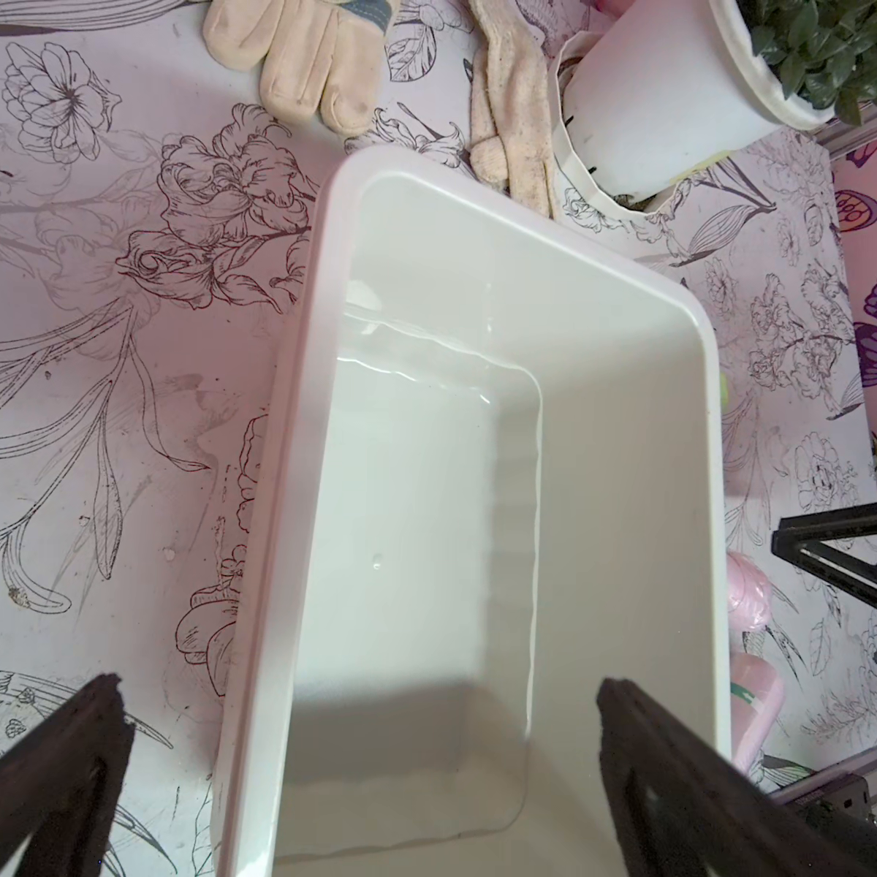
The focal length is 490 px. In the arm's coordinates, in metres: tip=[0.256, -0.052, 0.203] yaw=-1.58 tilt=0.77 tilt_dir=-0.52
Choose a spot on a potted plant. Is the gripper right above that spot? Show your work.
Potted plant: at (698, 74)
Going straight down, the gripper lands at: (290, 651)
Offset right in the image: about 0.275 m
Offset up in the image: about 0.308 m
Image right, in the arm's axes = (cos(yaw), sin(yaw)) = (cos(-1.58), sin(-1.58)) = (-0.009, -1.000)
Image up, in the arm's axes = (-sin(yaw), cos(yaw)) = (1.000, -0.009)
Move = offset right * image right + offset up * image up = 0.275 * (-0.009, -1.000) + 0.308 * (1.000, -0.009) = (0.306, -0.278) m
Target = tip + move = (0.256, -0.052) + (0.306, -0.278) = (0.562, -0.330) m
Distance to move = sqrt(0.306^2 + (-0.278)^2) = 0.413 m
Lined up (within 0.02 m)? 0.413 >= 0.02, so no
